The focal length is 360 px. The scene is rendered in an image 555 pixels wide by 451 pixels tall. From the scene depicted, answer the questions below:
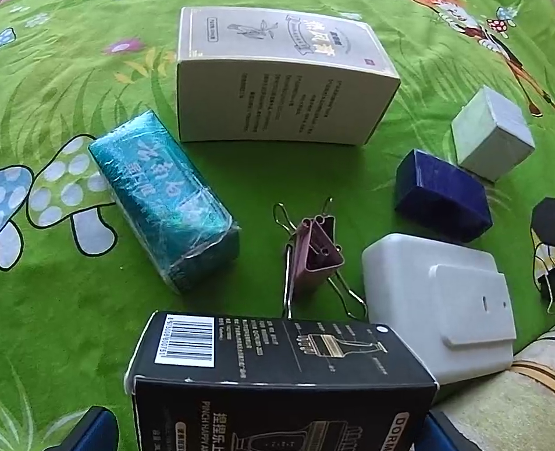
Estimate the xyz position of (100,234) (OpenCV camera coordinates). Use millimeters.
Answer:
(-74, 1, 139)

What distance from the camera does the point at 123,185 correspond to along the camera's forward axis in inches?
4.81

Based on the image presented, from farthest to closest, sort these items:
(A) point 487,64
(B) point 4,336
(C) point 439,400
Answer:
(A) point 487,64 → (C) point 439,400 → (B) point 4,336

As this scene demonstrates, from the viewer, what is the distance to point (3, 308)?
114 mm

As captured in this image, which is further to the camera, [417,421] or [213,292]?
[213,292]

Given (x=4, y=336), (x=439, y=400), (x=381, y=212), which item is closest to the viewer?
(x=4, y=336)

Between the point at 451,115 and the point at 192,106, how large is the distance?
0.591 feet

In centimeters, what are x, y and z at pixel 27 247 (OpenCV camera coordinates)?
(-10.7, 0.4, 12.8)

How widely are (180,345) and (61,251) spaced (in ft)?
0.266

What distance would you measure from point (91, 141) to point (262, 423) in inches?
6.02

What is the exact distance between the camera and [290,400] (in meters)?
0.078

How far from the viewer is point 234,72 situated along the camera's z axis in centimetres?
13.6

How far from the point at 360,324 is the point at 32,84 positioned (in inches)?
8.98

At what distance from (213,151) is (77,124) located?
0.076 meters

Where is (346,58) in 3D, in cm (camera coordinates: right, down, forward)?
(3.0, -7.6, 14.6)

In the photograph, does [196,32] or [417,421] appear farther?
[196,32]

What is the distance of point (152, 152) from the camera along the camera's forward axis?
12.8 centimetres

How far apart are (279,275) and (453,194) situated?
0.301 feet

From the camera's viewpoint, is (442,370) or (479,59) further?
(479,59)

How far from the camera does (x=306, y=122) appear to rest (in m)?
0.168

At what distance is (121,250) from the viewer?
0.451 ft

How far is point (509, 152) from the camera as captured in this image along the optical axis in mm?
181

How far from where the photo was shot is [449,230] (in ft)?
0.565
